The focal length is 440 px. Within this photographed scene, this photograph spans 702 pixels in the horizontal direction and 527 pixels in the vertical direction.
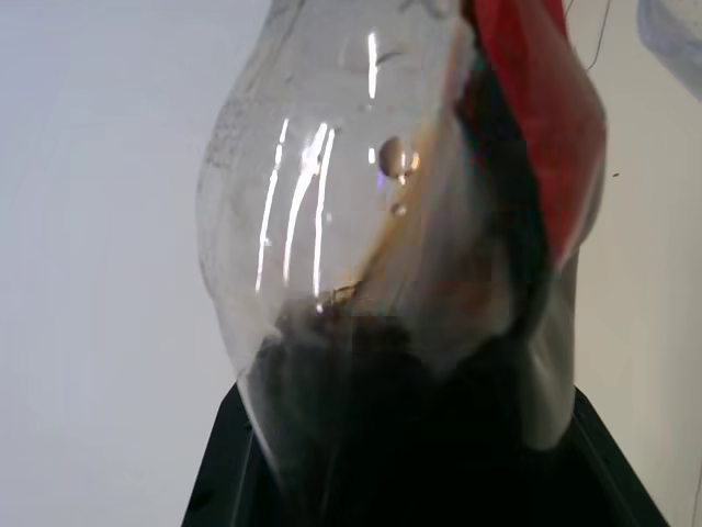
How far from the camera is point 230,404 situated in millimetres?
74

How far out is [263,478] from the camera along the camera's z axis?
0.06 m

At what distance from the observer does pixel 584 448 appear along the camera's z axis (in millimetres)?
69

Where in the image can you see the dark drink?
(417, 361)
